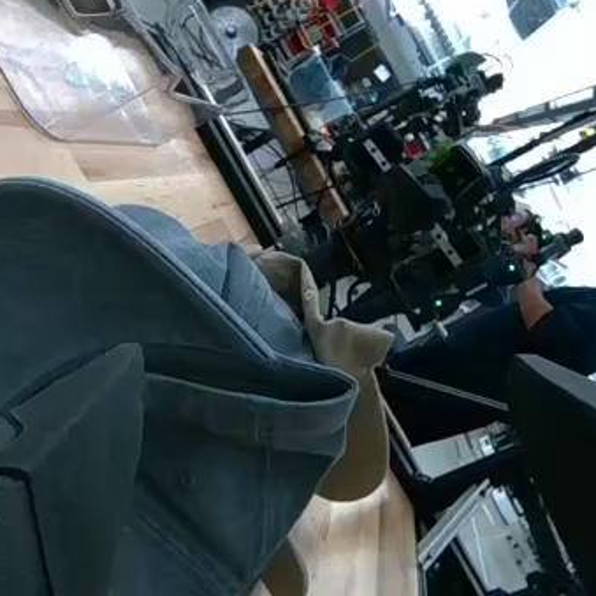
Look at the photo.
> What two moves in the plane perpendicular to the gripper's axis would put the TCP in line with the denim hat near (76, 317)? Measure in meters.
Move the gripper 0.106 meters to the left and 0.037 meters down.
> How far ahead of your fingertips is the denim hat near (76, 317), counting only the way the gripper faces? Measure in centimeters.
The denim hat near (76, 317) is 11.9 centimeters ahead.
